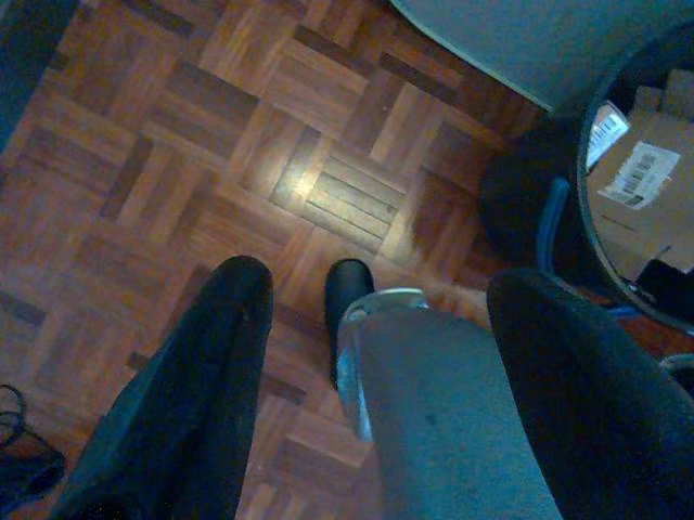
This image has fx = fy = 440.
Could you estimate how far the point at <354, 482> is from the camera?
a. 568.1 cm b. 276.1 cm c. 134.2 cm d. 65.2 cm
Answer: d. 65.2 cm
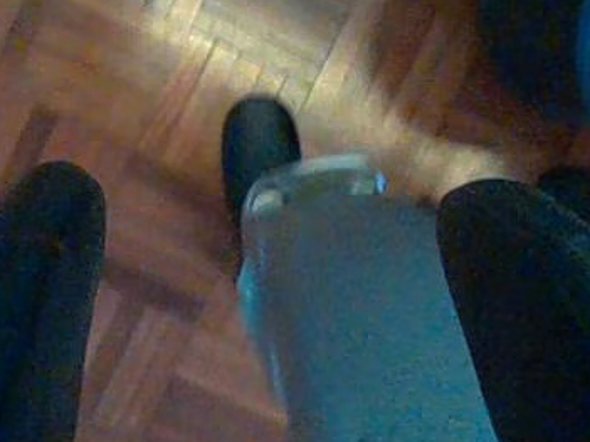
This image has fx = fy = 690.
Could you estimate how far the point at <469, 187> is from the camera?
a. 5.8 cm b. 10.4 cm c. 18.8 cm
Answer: b. 10.4 cm
